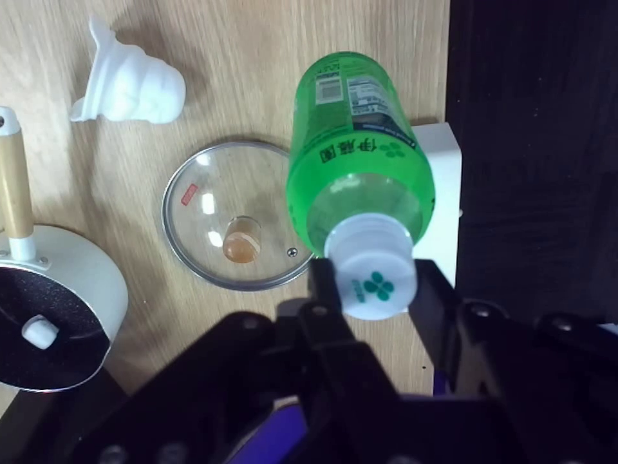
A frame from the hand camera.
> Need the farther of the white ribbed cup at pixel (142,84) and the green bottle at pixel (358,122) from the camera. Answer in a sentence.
Comparing how far the white ribbed cup at pixel (142,84) and the green bottle at pixel (358,122) are from the camera, the farther is the white ribbed cup.
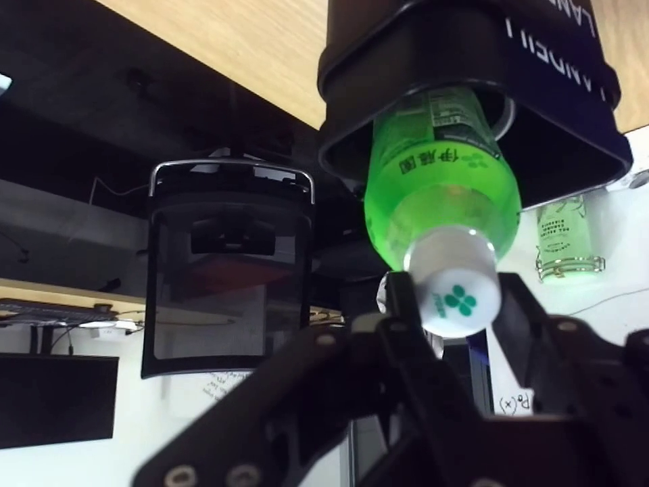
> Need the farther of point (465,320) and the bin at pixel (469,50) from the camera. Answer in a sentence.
Comparing how far point (465,320) and the bin at pixel (469,50) are from the camera, the farther is the bin at pixel (469,50).
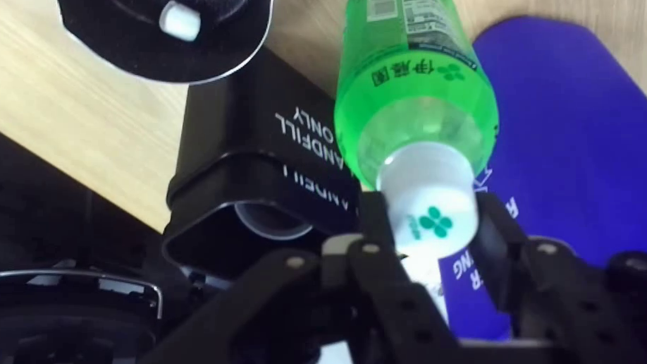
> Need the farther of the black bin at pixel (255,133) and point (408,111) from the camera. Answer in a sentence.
Comparing how far the black bin at pixel (255,133) and point (408,111) are from the camera, the farther is the black bin at pixel (255,133).
